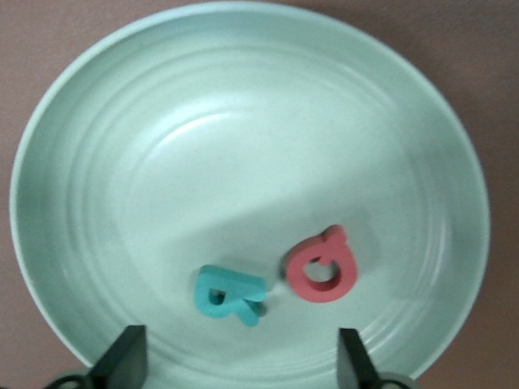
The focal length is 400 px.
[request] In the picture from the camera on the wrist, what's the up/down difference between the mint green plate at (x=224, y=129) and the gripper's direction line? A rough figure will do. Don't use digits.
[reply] Up by nine centimetres.
